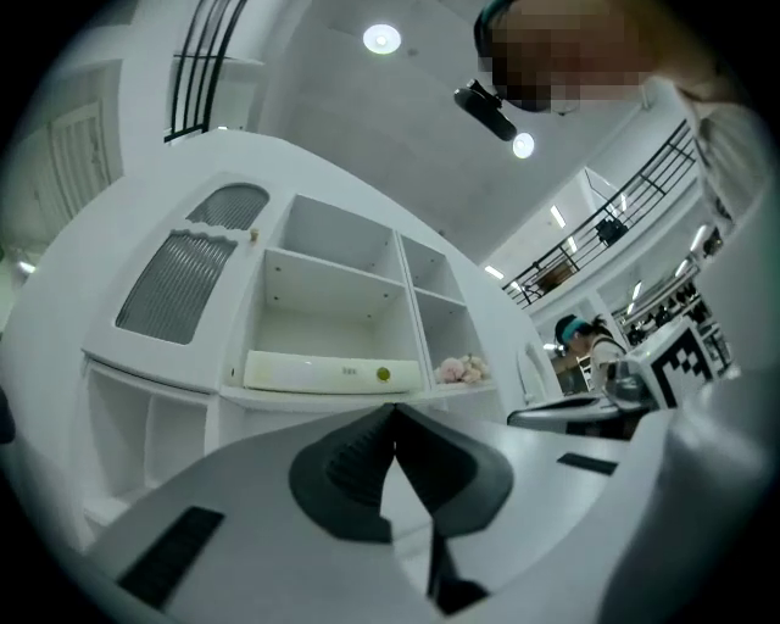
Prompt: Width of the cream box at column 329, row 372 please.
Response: 2.4 in

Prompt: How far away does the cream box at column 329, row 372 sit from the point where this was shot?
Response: 11.4 in

